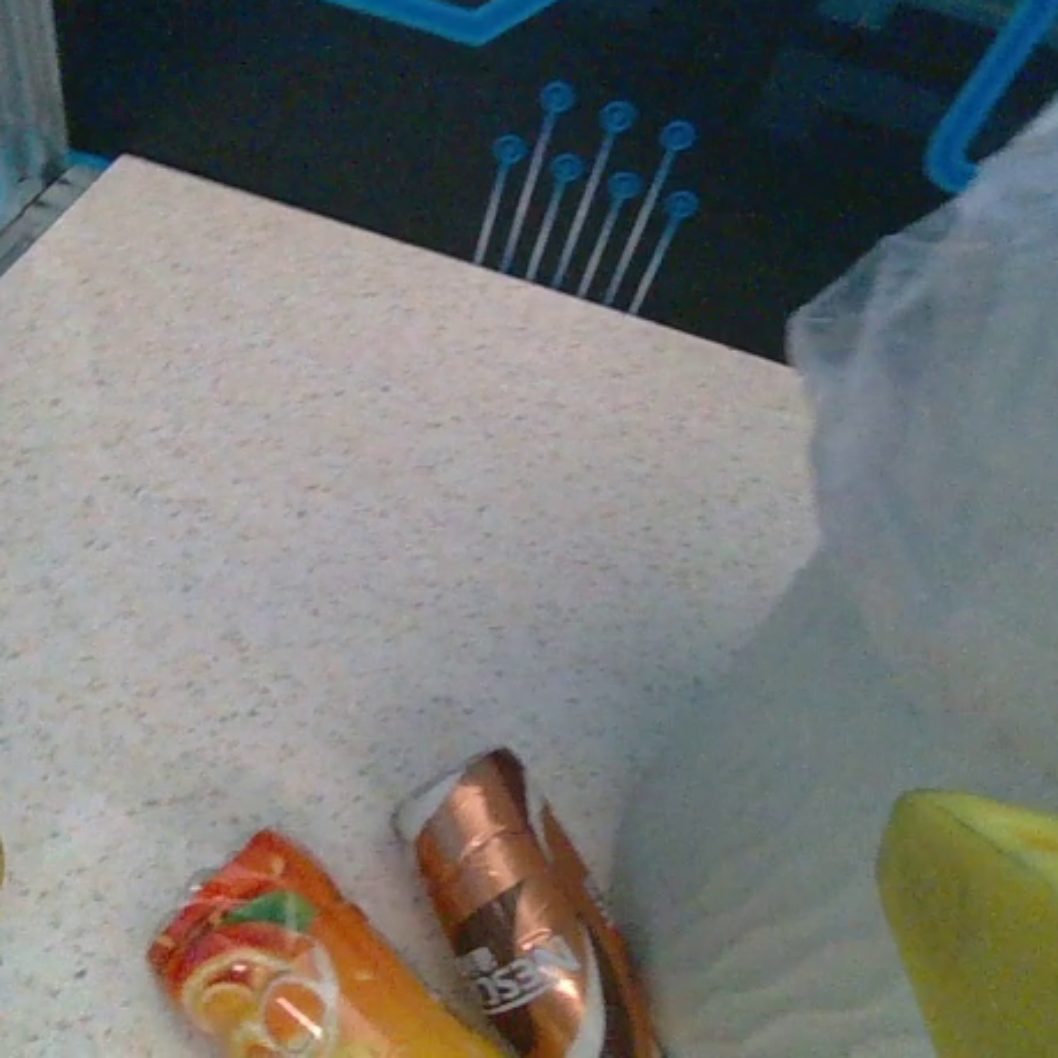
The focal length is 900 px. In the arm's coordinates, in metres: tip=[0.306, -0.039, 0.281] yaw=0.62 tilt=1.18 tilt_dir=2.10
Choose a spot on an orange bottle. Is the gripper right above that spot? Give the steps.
Orange bottle: pixel (263, 978)
Where the gripper would land: below the picture
Error right in the picture ≈ -0.007 m
Error up in the picture ≈ 0.028 m
Picture right, in the arm's axes = (cos(yaw), sin(yaw)) = (cos(0.62), sin(0.62)) = (0.814, 0.581)
Picture up, in the arm's axes = (-sin(yaw), cos(yaw)) = (-0.581, 0.814)
Move = error right × picture right + error up × picture up = -0.007 × (0.814, 0.581) + 0.028 × (-0.581, 0.814) = (-0.022, 0.019) m
Goal = tip + move = (0.306, -0.039) + (-0.022, 0.019) = (0.284, -0.020) m
Distance to move = √((-0.022)² + 0.019²) = 0.029 m
Lined up (within 0.02 m)? 0.029 ≥ 0.02, so no
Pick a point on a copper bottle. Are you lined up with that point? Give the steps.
Copper bottle: pixel (505, 900)
Where the gripper would land: below the picture
Error right in the picture ≈ 0.070 m
Error up in the picture ≈ 0.057 m
Picture right, in the arm's axes = (cos(yaw), sin(yaw)) = (cos(0.62), sin(0.62)) = (0.814, 0.581)
Picture up, in the arm's axes = (-sin(yaw), cos(yaw)) = (-0.581, 0.814)
Move = error right × picture right + error up × picture up = 0.070 × (0.814, 0.581) + 0.057 × (-0.581, 0.814) = (0.024, 0.087) m
Goal = tip + move = (0.306, -0.039) + (0.024, 0.087) = (0.330, 0.048) m
Distance to move = √(0.024² + 0.087²) = 0.090 m
Lined up (within 0.02 m)? 0.090 ≥ 0.02, so no
